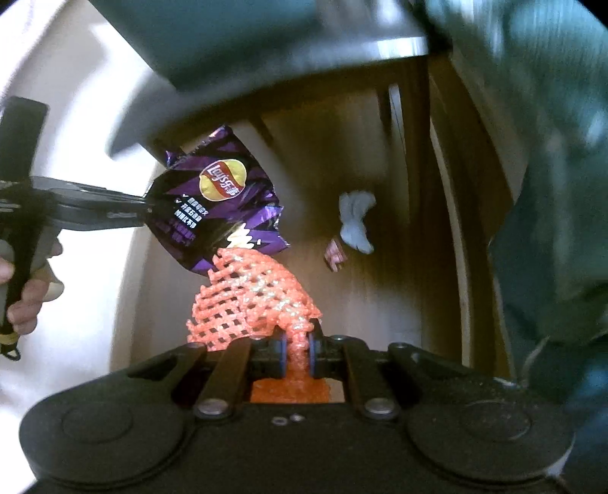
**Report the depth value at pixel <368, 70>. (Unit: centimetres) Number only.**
21.4

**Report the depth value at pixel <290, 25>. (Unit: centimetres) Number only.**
21.1

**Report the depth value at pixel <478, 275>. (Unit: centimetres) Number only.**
45.5

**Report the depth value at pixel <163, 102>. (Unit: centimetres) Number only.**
25.4

